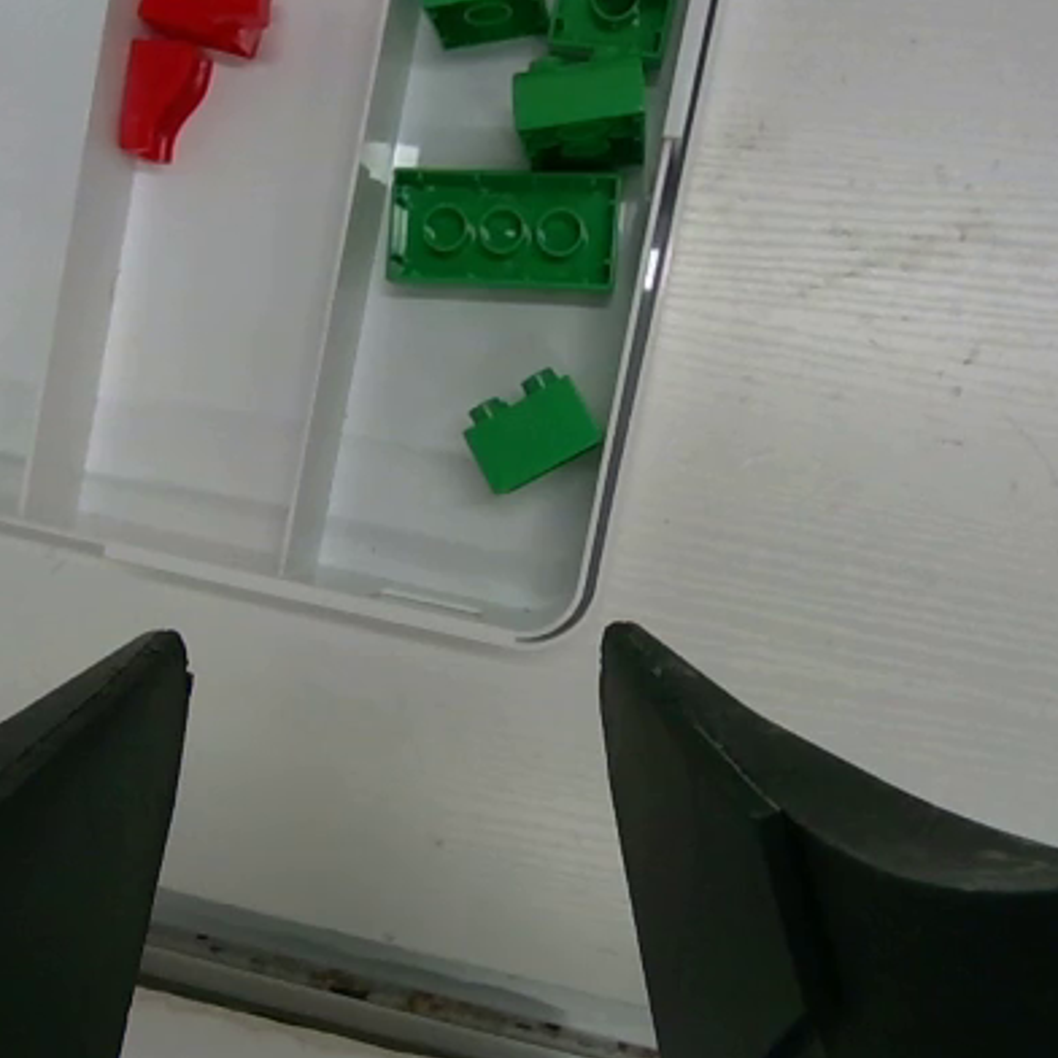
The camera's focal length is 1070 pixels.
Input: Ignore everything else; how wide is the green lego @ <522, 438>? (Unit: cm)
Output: 1.9
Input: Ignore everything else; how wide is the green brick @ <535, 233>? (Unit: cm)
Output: 3.2
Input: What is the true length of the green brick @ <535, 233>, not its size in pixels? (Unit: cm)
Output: 6.4
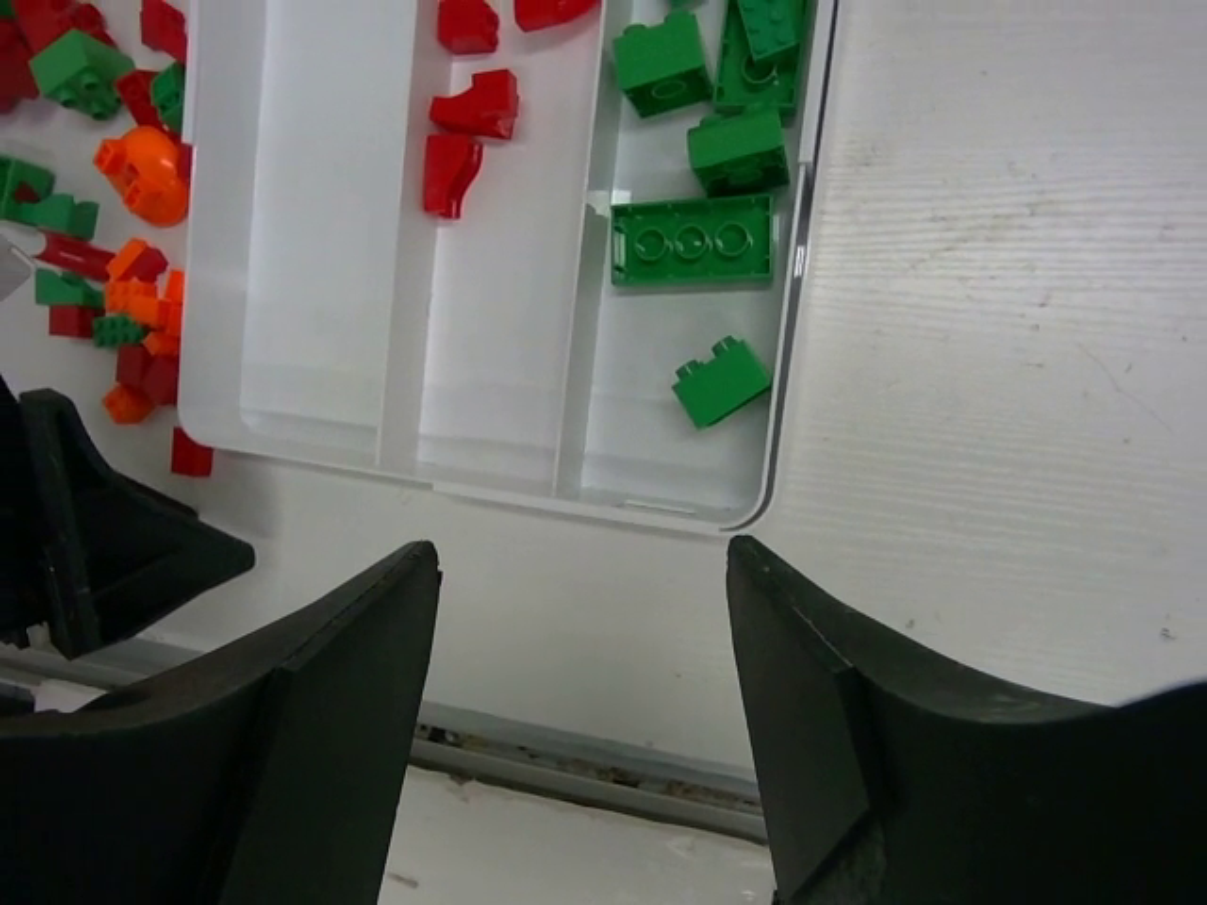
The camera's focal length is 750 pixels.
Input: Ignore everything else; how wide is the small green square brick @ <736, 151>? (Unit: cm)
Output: 3.2
